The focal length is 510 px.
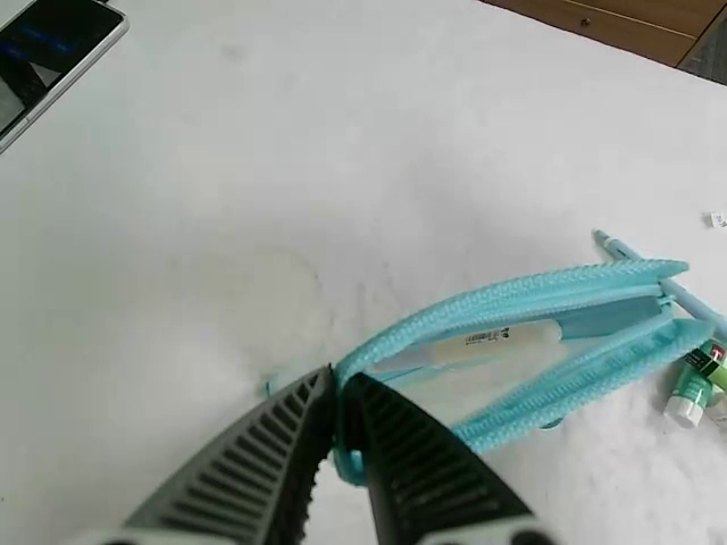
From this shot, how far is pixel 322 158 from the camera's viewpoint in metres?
0.397

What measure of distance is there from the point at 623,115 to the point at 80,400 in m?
0.447

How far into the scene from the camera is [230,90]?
0.422 metres

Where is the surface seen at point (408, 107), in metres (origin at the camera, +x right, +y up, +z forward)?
(0.036, 0.138, 0.414)

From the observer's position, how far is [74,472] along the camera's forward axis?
1.035 feet

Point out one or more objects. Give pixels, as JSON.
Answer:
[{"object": "pouch", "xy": [533, 329]}]

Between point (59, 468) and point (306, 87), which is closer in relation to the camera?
point (59, 468)

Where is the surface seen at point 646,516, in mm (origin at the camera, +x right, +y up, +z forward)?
(168, -141, 304)

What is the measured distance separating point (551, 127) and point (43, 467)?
42.7 cm

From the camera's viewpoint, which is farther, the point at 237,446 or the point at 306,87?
the point at 306,87

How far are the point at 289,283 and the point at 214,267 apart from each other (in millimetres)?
55

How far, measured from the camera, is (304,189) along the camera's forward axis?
387 mm

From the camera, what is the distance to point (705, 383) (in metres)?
0.322

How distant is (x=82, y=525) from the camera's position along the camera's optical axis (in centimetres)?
30.5

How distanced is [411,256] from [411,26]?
0.216 m

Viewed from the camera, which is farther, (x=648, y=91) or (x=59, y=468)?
(x=648, y=91)

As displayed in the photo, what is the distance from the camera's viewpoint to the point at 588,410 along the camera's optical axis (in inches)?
12.85

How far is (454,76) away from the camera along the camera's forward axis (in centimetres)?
42.4
